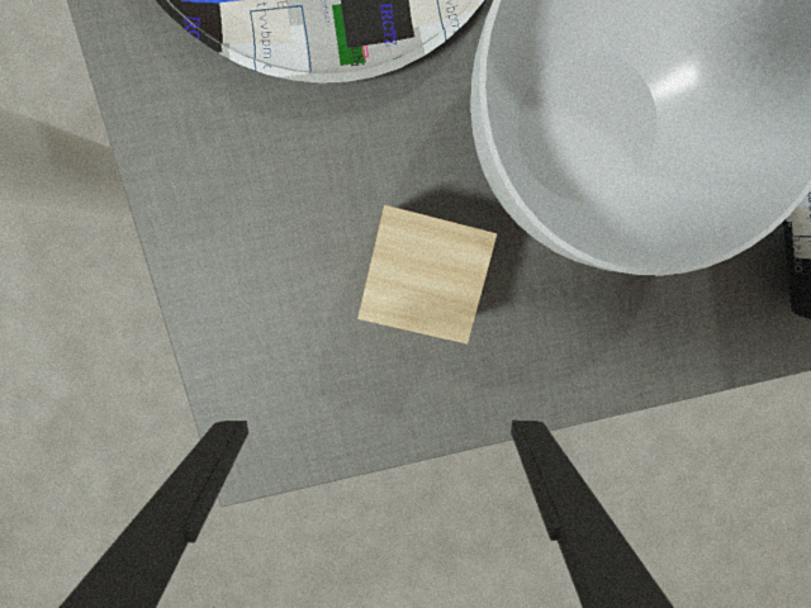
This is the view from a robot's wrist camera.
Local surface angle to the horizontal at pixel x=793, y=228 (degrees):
71
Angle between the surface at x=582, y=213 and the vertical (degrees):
53
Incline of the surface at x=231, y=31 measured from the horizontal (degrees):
24
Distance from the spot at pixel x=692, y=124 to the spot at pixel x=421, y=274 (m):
0.189
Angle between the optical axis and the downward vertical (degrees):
9
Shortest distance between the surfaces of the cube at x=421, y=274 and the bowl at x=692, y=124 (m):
0.012
